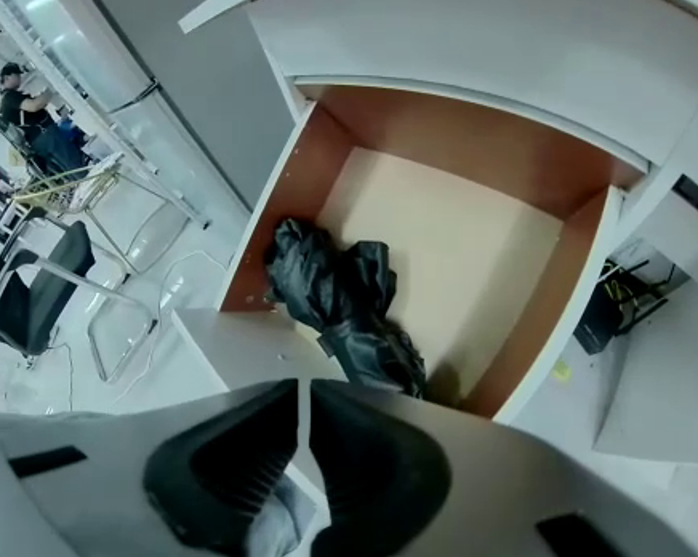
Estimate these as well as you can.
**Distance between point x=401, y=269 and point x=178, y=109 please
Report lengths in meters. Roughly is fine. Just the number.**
0.50

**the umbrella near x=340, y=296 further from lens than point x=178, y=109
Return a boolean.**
false

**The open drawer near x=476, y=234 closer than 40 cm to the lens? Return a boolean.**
true

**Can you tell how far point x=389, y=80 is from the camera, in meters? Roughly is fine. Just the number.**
0.15

